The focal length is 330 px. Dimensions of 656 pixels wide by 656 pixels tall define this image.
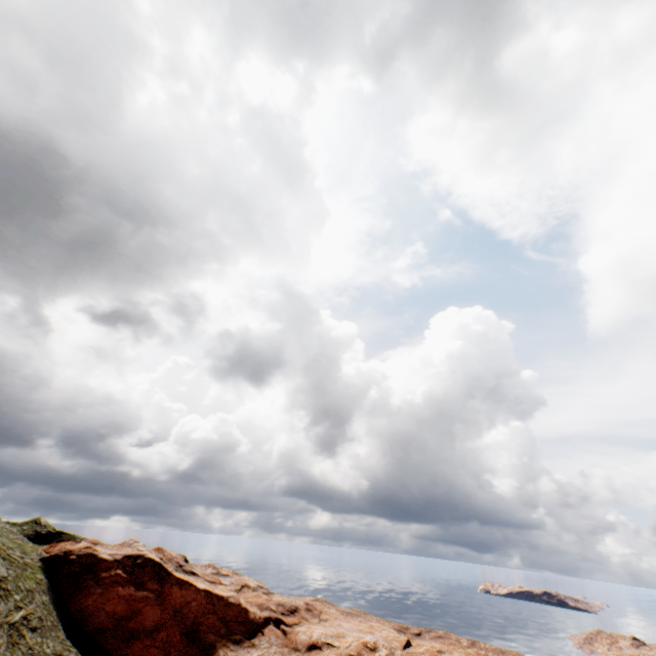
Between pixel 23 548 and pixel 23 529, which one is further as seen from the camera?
pixel 23 529

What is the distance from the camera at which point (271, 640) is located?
3834cm

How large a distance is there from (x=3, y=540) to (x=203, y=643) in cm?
2194

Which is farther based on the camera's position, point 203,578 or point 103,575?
point 203,578

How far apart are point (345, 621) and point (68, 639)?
36263 mm

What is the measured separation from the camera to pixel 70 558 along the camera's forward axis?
33625 mm

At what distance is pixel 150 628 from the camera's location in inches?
1266

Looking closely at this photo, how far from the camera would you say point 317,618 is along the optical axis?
156 ft

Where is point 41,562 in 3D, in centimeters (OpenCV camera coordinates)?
(-2863, 2341, 3278)

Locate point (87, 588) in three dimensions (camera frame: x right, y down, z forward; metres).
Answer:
(-23.82, 25.85, 32.50)

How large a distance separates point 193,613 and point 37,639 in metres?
13.7

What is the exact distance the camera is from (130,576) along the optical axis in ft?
114

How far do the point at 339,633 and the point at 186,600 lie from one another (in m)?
21.5

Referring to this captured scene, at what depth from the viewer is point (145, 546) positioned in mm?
45844

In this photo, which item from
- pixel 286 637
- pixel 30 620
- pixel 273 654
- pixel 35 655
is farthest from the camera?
pixel 286 637

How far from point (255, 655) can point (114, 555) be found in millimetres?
18635

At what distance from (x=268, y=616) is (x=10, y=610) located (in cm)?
2709

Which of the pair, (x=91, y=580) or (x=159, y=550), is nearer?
(x=91, y=580)

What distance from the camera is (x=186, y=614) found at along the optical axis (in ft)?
113

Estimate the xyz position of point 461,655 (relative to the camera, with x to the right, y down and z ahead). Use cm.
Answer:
(2030, 4970, 4978)

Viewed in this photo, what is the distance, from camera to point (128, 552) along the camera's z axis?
36250 millimetres

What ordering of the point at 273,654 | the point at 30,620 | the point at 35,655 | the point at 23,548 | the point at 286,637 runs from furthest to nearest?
the point at 286,637
the point at 273,654
the point at 23,548
the point at 30,620
the point at 35,655

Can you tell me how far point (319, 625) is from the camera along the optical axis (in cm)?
4491
